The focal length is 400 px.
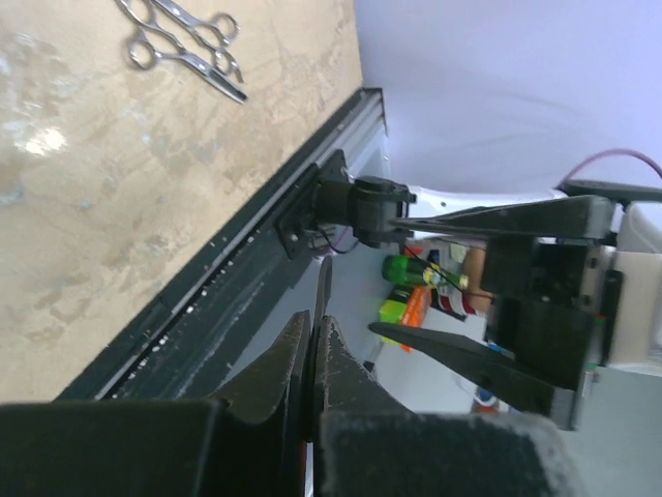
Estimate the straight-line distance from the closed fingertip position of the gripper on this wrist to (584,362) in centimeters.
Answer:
14.7

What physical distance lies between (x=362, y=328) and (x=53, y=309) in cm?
65.0

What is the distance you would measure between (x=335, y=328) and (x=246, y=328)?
0.40 m

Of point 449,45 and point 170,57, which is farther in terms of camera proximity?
point 449,45

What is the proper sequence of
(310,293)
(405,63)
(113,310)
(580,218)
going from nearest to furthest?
(580,218), (113,310), (310,293), (405,63)

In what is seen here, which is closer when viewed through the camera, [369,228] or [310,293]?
[369,228]

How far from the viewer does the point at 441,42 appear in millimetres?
655

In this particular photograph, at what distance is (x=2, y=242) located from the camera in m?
0.26

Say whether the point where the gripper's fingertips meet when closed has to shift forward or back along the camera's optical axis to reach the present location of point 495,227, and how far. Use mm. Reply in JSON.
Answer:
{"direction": "forward", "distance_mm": 87}

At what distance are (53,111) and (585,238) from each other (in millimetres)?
338

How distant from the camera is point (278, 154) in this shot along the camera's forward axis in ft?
1.69

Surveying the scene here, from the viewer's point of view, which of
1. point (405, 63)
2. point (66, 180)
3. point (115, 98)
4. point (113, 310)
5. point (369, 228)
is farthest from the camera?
point (405, 63)

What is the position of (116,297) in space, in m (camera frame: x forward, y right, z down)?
(0.338, -0.187, 0.039)

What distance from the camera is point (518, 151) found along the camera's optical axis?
72.0 cm

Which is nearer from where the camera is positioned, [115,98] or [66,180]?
[66,180]

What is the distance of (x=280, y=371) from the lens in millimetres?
89

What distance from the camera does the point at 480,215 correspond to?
0.792 ft

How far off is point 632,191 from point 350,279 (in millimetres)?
456

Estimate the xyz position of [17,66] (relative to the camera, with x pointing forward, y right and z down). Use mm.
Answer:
(249, -200, -115)

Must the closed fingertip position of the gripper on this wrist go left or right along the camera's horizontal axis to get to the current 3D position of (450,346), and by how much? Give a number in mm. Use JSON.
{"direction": "right", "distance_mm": 76}

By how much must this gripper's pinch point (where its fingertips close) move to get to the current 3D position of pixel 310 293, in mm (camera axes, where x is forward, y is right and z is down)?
(490, -34, 41)

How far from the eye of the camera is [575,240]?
0.22 metres

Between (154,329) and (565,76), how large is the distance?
2.189 ft

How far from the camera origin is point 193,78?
37.4 centimetres

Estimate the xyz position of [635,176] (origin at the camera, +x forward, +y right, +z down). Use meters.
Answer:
(0.661, 0.494, -0.125)

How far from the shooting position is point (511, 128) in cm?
69.9

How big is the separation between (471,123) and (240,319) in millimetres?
533
